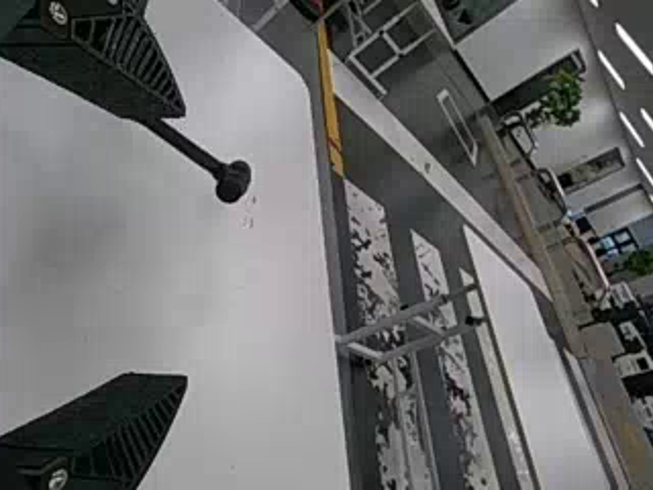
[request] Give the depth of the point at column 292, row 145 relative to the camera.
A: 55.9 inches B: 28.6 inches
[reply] B
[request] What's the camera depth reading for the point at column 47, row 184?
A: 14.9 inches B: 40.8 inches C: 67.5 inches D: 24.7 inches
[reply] A
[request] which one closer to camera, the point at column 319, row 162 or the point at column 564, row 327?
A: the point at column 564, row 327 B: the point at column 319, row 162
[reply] B
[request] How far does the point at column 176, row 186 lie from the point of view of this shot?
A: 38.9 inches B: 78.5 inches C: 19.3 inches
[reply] C
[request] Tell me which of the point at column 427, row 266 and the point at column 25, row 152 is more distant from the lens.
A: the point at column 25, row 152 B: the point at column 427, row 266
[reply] B
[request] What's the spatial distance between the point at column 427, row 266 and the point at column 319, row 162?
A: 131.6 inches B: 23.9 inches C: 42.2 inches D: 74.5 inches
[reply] C
